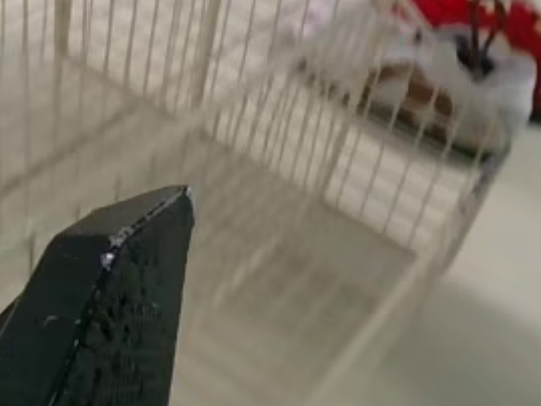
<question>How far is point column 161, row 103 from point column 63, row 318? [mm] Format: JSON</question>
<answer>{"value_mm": 362}</answer>
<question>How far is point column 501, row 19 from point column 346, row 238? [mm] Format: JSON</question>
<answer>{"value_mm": 209}</answer>
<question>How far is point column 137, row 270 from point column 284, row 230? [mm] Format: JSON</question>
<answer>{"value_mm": 289}</answer>
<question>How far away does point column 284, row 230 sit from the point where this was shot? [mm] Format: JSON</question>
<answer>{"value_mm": 369}</answer>
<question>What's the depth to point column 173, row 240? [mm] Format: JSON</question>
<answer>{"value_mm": 95}</answer>
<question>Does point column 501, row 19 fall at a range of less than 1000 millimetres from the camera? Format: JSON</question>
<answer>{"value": true}</answer>
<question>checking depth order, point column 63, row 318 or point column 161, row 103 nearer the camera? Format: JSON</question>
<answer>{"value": "point column 63, row 318"}</answer>
